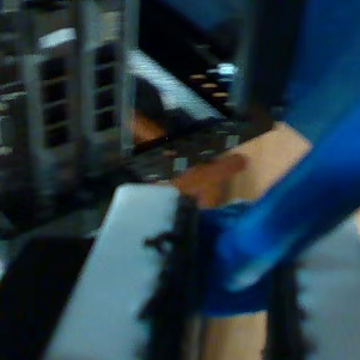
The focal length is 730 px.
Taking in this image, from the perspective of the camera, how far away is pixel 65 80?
340 mm

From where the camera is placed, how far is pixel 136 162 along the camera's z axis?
416 millimetres

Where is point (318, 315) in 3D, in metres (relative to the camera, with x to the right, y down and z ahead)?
(0.014, 0.014, 0.074)

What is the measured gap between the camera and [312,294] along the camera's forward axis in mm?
78

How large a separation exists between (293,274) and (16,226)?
29.0cm

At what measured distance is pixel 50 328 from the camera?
0.244 ft

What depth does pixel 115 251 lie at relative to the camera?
0.289 ft

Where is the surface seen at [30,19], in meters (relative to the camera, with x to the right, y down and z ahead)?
(-0.061, -0.065, 0.311)

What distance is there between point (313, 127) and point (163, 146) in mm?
108

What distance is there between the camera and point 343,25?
43.2 cm

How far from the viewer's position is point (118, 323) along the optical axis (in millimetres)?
74

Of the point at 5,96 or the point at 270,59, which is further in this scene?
the point at 270,59

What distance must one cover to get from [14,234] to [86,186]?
0.159ft

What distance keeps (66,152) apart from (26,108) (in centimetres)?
3.6

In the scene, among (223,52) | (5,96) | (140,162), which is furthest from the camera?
(223,52)

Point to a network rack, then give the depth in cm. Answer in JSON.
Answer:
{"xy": [52, 84], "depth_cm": 33.7}

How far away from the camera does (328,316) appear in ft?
0.242

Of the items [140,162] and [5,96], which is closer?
[5,96]
